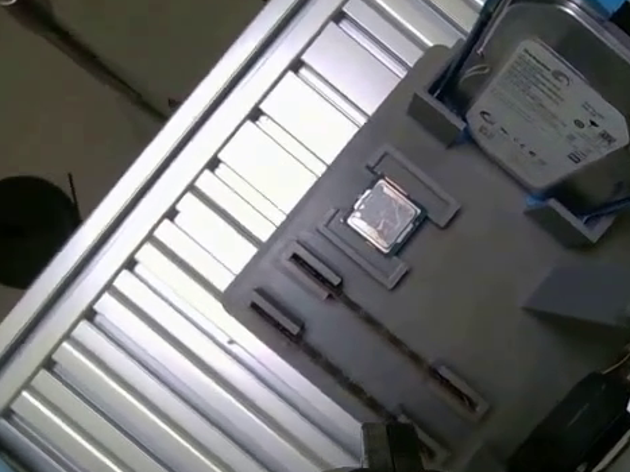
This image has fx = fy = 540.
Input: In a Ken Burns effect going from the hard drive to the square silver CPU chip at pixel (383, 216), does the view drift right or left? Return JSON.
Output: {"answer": "left"}
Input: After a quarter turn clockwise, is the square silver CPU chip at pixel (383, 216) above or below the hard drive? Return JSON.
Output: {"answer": "above"}
